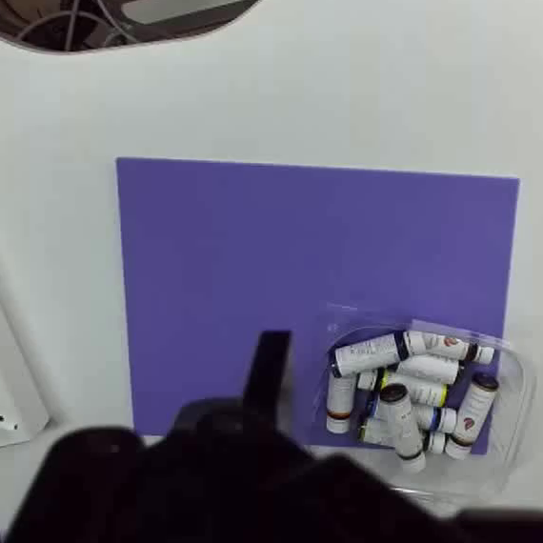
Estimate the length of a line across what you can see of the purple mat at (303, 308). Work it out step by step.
True size ≈ 32.9 cm
Opposite edges: (125, 298), (505, 321)
Size in the image = sqrt((505 - 125)^2 + (321 - 298)^2) = 381 px
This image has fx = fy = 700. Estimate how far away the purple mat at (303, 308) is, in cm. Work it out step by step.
Depth = focal length * true size / size in the image = 700 * 32.9 / 381 = 60.4 cm
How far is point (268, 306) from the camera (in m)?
0.603
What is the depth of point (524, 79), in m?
0.535
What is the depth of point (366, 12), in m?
0.522
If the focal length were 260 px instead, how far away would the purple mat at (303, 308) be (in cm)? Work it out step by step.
Depth = focal length * true size / size in the image = 260 * 32.9 / 381 = 22.5 cm
